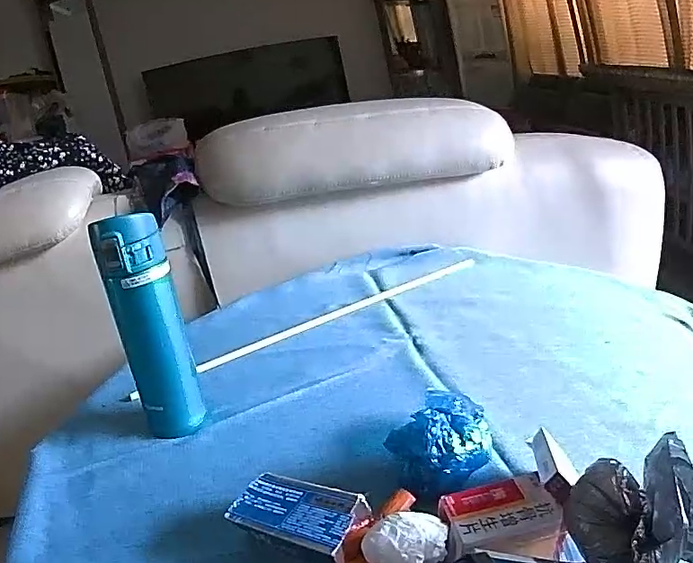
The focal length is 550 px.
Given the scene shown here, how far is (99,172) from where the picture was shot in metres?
0.991

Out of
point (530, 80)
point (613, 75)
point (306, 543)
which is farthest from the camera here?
point (530, 80)

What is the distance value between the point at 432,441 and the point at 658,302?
52.5cm

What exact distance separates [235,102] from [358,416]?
4.507 meters

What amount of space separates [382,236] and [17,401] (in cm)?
75.4

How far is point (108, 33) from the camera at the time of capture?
427.4 centimetres

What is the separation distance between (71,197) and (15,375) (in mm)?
360

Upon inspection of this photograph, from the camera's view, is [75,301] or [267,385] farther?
[75,301]

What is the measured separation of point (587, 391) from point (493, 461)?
160 millimetres

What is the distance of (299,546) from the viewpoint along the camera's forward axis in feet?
1.091

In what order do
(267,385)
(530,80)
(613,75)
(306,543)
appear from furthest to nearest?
(530,80)
(613,75)
(267,385)
(306,543)

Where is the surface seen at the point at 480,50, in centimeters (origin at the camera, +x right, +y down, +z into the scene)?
(124.9, -202.8, 446.0)

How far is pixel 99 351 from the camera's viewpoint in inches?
35.68

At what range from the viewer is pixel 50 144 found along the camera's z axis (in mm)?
914

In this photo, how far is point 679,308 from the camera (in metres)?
0.703

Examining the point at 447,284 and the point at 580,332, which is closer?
the point at 580,332

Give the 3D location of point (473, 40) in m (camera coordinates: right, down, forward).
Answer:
(1.191, -2.115, 4.429)

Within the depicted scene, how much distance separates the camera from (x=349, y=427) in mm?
512

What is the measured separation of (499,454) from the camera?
0.456m

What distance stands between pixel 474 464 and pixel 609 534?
148mm

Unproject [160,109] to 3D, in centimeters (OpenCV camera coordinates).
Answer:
(-152.3, -156.0, 448.7)

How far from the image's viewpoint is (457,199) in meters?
0.923

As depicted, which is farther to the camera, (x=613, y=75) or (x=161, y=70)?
(x=161, y=70)
